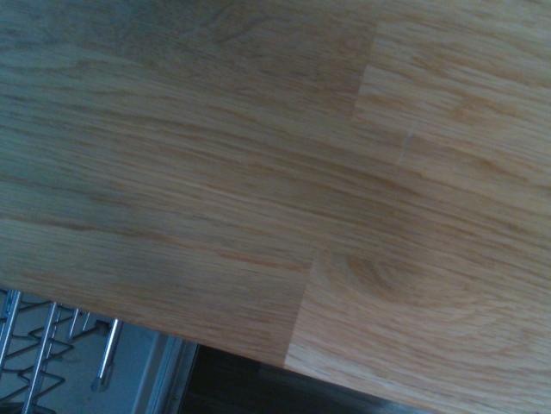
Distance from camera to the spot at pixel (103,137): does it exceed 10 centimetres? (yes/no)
yes
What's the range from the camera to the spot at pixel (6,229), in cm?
21.4 centimetres
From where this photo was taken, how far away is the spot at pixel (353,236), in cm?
21.7 centimetres
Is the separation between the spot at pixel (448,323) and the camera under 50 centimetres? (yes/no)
yes
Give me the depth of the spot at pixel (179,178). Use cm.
21.9 centimetres
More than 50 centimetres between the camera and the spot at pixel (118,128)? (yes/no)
no
